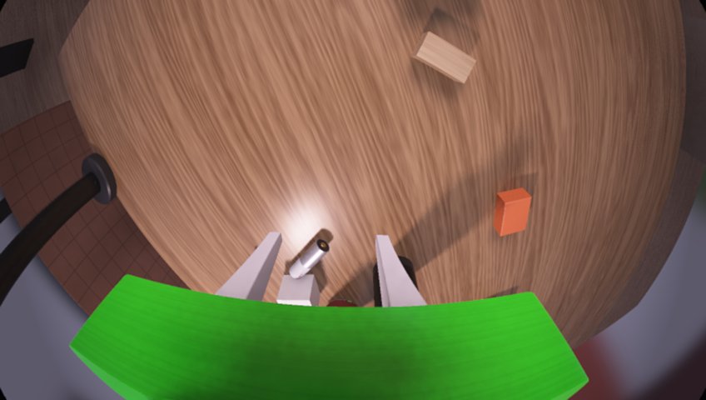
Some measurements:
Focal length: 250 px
You point straight at the block at (299, 291) after moving 0.061 m left and 0.181 m down.
For the fingertips to be even with the block at (443, 57), the arm must advance 0.108 m.
The forward offset of the battery from the gripper's fingertips along the tool axis is 0.144 m.
The gripper's remaining advance to be level with the block at (299, 291) is 0.141 m.
